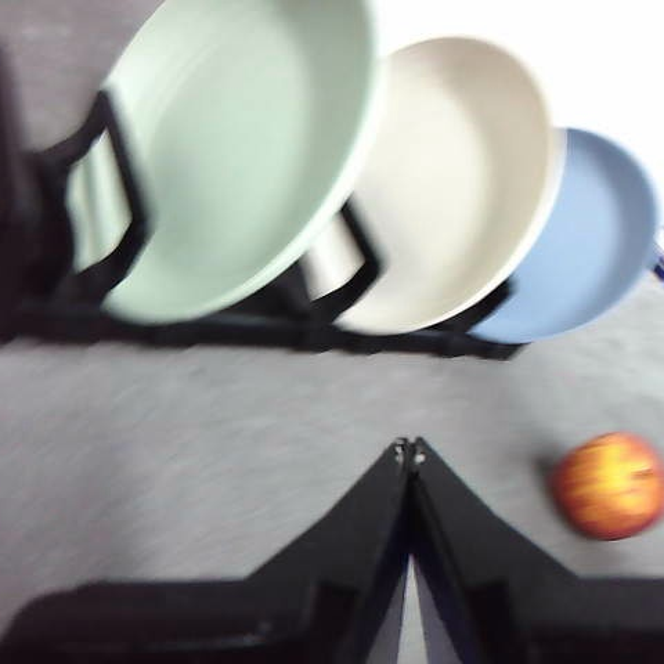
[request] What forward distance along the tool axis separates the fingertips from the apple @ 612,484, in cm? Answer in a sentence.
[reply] The along-axis distance from the fingertips to the apple @ 612,484 works out to 24.6 cm.
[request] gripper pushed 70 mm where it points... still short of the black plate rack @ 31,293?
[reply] yes
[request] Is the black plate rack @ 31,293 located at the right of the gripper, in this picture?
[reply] no
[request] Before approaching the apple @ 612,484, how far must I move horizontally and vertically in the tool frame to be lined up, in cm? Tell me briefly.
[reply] Shift 13.6 cm right and 17.2 cm down.
